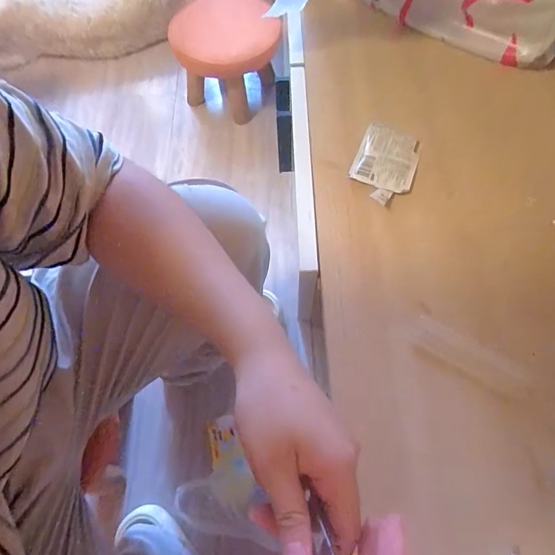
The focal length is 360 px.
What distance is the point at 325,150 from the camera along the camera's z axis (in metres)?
0.413

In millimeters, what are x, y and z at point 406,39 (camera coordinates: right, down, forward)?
(174, -320, 488)

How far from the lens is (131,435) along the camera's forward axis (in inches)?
28.27

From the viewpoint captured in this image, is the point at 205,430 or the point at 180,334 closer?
the point at 180,334

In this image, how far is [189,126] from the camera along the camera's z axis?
45.65 inches

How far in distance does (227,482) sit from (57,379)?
16.68 inches

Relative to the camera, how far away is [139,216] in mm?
288

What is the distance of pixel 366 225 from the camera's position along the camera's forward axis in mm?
357

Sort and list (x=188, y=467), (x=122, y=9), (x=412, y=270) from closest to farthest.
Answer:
(x=412, y=270)
(x=188, y=467)
(x=122, y=9)

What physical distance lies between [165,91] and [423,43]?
37.04 inches

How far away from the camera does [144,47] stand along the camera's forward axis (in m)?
1.189

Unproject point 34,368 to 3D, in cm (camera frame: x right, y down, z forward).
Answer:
(-19.8, 7.4, 29.6)

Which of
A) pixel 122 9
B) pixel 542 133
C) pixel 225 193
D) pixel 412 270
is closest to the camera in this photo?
pixel 412 270

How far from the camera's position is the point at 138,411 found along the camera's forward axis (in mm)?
732

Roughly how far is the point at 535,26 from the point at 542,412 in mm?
421

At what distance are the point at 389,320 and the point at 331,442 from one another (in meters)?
0.144

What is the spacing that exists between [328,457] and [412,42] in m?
0.524

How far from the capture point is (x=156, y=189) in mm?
308

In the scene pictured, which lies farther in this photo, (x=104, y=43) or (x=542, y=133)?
(x=104, y=43)

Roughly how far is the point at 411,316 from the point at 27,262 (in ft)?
1.088

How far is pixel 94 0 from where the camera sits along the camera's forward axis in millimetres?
1105

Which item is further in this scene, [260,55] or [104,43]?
[104,43]

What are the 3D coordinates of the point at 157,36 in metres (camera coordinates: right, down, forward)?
(-0.390, -0.781, 1.178)
